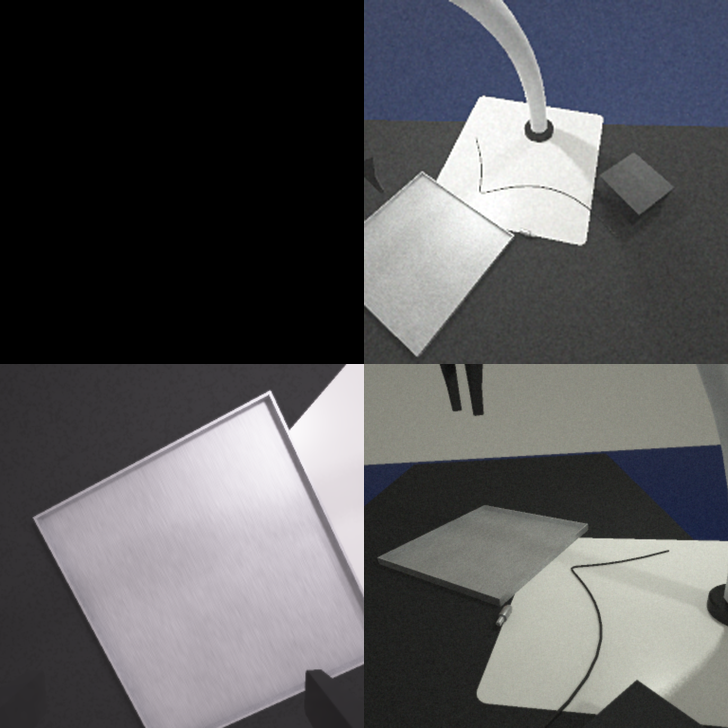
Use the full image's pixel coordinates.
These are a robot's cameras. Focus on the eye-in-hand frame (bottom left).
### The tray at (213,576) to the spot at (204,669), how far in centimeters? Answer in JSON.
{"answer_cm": 11.4}

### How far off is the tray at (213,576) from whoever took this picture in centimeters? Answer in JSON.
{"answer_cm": 36.6}

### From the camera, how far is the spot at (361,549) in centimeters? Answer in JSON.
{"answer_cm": 35.6}

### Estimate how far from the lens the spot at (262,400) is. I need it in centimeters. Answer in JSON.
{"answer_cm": 35.5}

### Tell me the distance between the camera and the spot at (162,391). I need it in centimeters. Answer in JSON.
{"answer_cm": 36.9}

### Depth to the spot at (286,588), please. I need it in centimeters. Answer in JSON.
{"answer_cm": 36.0}

